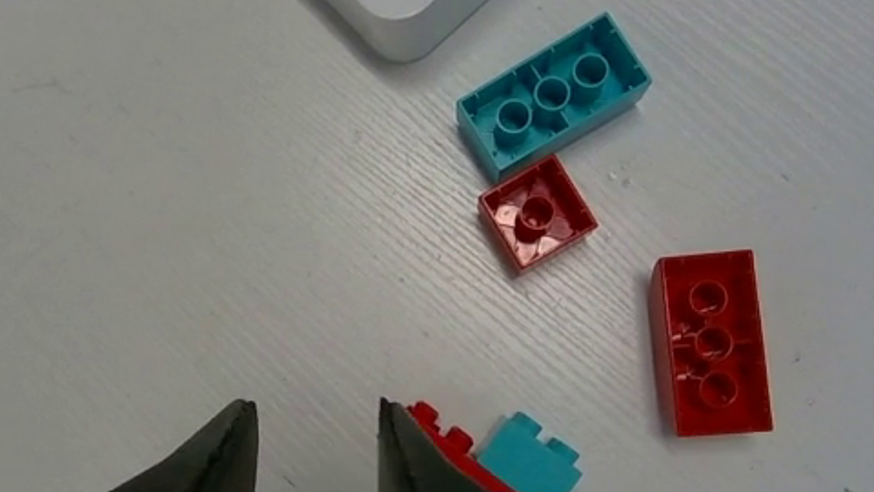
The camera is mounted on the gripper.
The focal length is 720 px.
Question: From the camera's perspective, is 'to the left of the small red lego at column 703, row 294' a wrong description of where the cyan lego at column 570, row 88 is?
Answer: no

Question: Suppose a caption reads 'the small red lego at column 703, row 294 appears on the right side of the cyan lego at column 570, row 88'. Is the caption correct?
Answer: yes

